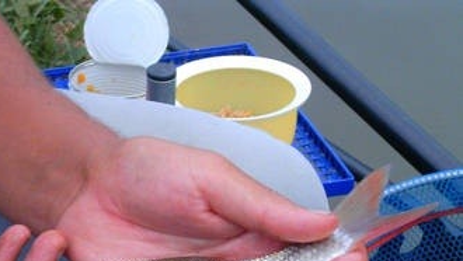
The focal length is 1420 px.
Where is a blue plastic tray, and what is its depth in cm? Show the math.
Location: (302, 135)
Edge pixels: (52, 68), (352, 177)
Size in the image = sqrt((352 - 52)^2 + (177 - 68)^2) = 319 px
True size ≈ 27.0 cm
Distance from the camera = focal length * true size / size in the image = 1420 * 27.0 / 319 = 120.2 cm
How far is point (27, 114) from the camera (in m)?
0.90
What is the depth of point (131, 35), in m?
1.28
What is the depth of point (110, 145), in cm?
88.4
